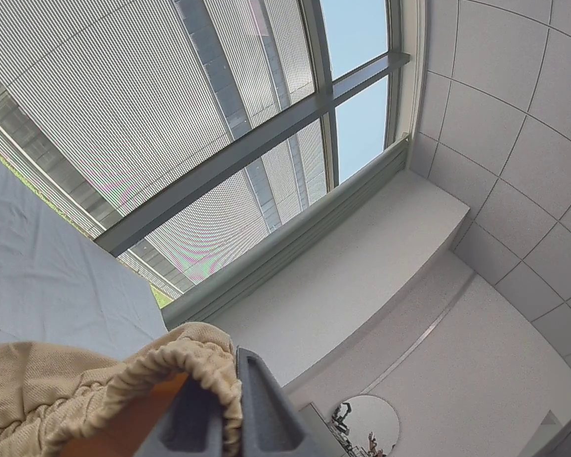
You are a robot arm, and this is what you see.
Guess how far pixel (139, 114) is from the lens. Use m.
0.985
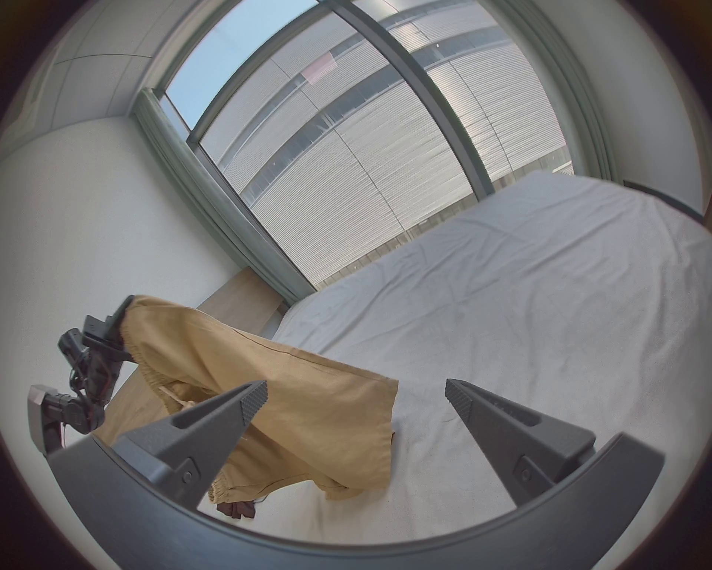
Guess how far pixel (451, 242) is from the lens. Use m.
0.766
